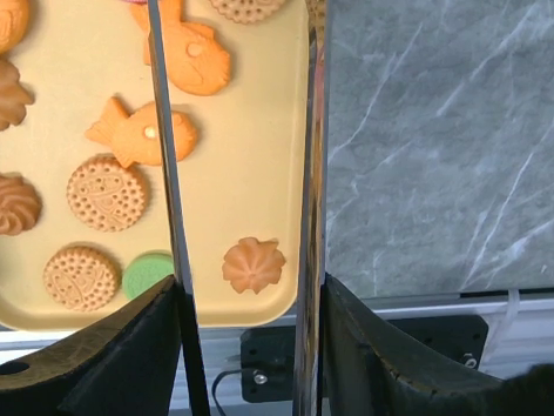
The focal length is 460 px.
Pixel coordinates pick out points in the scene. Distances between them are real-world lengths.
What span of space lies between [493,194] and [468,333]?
11.7cm

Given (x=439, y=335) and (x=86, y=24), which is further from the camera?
(x=439, y=335)

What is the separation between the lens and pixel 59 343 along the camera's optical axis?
89 millimetres

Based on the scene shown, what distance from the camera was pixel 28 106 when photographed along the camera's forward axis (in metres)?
0.267

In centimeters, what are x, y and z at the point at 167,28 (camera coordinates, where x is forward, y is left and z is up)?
(25.1, 5.9, 9.6)

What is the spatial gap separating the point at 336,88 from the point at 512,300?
0.229 m

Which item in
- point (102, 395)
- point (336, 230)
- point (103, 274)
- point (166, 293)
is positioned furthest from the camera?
point (336, 230)

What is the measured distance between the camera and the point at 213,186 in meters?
0.300

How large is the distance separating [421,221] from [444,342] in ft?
0.360

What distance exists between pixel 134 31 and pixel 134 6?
1.3 cm

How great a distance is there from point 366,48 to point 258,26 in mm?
66

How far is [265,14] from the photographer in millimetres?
254

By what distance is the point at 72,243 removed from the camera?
0.995 feet

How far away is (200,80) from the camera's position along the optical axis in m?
0.259

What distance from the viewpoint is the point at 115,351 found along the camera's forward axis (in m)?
0.085

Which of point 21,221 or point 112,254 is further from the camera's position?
point 112,254

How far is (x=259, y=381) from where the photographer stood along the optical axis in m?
0.364

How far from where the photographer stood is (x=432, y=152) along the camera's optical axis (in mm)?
312

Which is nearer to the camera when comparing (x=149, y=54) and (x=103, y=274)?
(x=149, y=54)

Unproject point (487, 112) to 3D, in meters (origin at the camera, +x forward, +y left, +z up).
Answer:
(0.305, -0.137, 0.062)

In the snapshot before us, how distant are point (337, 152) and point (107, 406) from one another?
0.246 metres

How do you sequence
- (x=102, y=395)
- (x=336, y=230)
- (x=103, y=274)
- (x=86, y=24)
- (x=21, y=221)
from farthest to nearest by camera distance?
1. (x=336, y=230)
2. (x=103, y=274)
3. (x=21, y=221)
4. (x=86, y=24)
5. (x=102, y=395)

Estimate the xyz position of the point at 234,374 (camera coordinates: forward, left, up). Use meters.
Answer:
(0.370, 0.035, -0.136)
